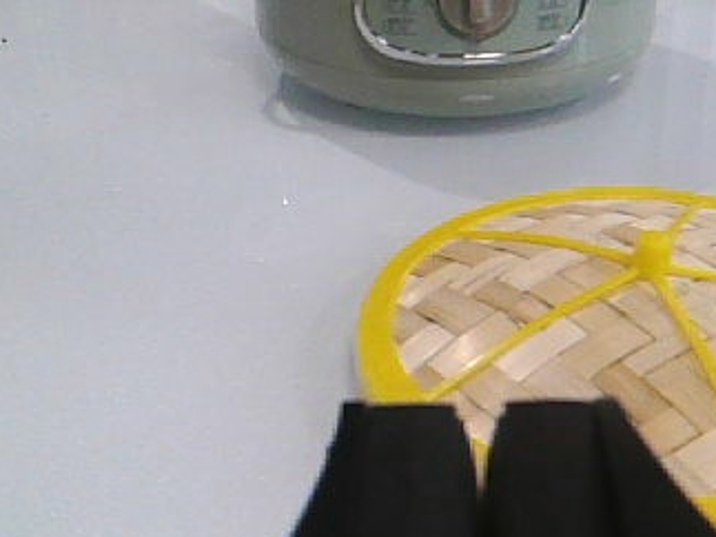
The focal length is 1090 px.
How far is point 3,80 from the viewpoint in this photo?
2.294ft

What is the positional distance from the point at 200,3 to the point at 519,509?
2.528ft

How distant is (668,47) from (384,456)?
2.201 feet

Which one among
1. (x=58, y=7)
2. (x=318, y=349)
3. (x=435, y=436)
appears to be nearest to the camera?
(x=435, y=436)

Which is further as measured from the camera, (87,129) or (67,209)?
(87,129)

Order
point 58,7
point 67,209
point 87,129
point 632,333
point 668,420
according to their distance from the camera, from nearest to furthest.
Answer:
point 668,420 → point 632,333 → point 67,209 → point 87,129 → point 58,7

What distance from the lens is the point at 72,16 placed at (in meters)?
0.80

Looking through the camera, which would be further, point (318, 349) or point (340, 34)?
point (340, 34)

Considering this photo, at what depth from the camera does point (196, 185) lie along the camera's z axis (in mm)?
567

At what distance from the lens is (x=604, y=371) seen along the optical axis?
0.36 m

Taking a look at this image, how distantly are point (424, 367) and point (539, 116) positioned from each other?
0.922ft

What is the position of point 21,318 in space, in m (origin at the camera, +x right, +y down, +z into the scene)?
(-0.137, 0.020, 0.470)

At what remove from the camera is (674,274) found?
39.9cm

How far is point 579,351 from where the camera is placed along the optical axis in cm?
37.3

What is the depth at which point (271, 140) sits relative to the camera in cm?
61.1

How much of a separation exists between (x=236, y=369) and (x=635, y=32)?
320 mm

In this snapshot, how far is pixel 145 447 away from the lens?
0.40 metres

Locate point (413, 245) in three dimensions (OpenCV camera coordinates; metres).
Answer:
(0.024, -0.010, 0.468)

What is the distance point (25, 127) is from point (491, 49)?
269mm

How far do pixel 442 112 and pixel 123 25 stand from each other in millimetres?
298

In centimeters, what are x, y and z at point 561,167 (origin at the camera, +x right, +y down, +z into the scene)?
(10.8, -5.3, 56.9)

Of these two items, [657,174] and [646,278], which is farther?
[657,174]

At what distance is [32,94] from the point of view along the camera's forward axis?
2.230 ft
